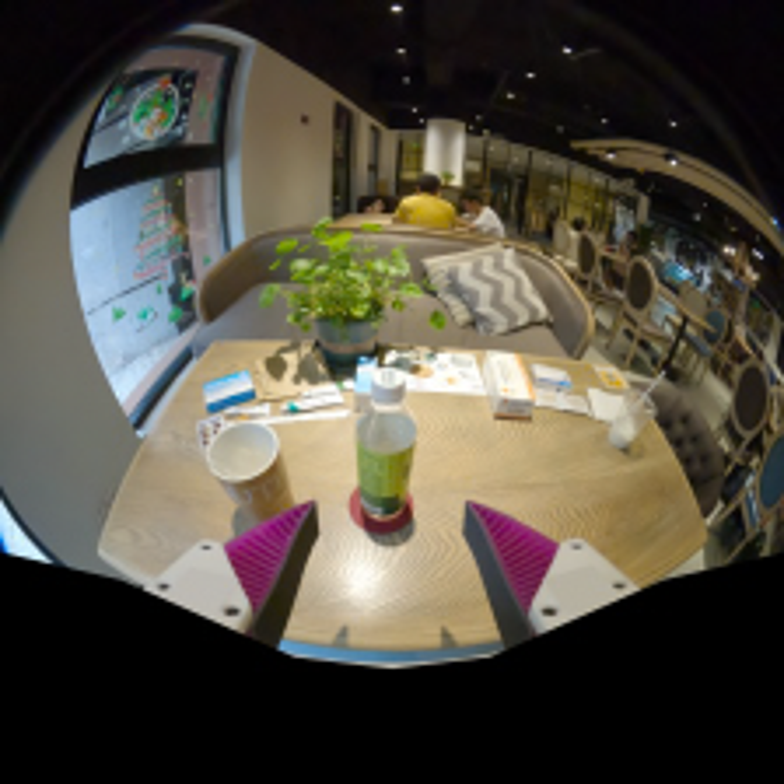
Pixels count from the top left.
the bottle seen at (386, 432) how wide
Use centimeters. 5.5
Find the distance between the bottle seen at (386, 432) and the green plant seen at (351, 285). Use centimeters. 33.9
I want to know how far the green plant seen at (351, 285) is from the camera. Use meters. 0.528
